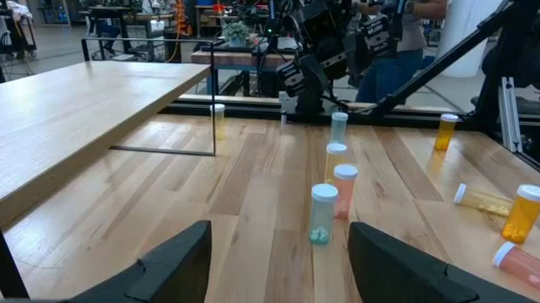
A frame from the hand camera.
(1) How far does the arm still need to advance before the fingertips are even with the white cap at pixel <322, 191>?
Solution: Around 21.1 centimeters forward.
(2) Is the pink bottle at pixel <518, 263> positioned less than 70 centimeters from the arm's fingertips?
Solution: Yes.
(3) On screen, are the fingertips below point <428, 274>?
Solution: No.
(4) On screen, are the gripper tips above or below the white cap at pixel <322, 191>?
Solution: In the shot, the gripper tips are below the white cap at pixel <322, 191>.
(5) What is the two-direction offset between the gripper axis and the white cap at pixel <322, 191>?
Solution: You'd move 5.6 centimeters right and 6.8 centimeters down.
